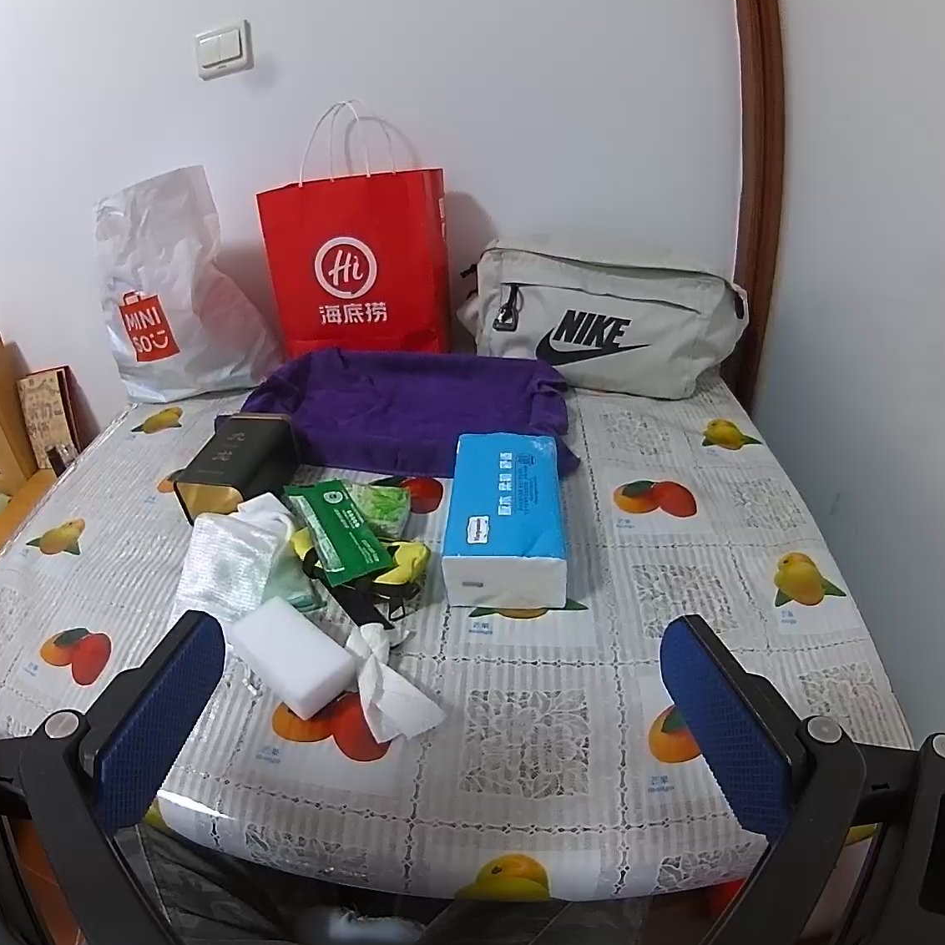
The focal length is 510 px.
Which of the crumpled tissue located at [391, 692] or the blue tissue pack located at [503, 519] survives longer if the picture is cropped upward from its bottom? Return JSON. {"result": "the blue tissue pack"}
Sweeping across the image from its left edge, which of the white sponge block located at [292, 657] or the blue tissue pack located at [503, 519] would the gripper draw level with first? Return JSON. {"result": "the white sponge block"}
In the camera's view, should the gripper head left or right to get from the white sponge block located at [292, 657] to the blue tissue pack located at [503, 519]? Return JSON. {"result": "right"}
